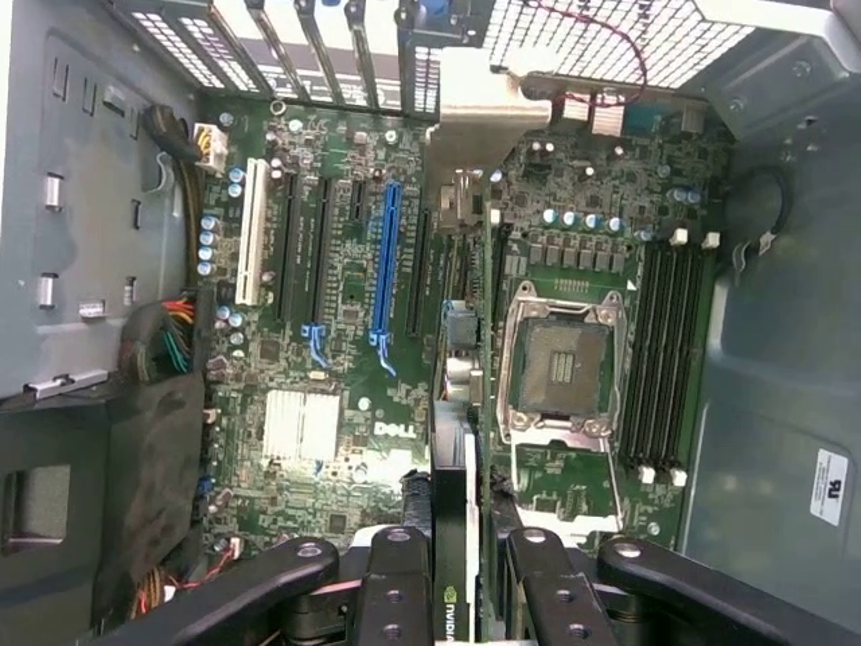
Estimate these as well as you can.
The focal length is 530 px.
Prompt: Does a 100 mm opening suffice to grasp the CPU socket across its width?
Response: yes

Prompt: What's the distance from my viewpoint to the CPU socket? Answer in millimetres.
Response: 332 mm

